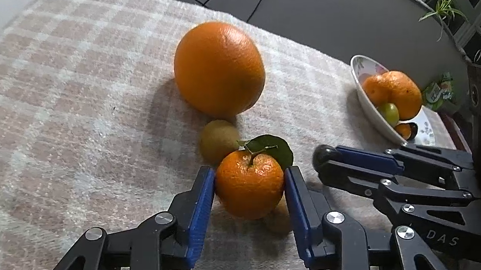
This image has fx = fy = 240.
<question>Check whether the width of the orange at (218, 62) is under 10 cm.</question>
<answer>Yes.</answer>
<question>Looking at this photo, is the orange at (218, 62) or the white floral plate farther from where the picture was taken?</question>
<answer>The white floral plate is deeper.</answer>
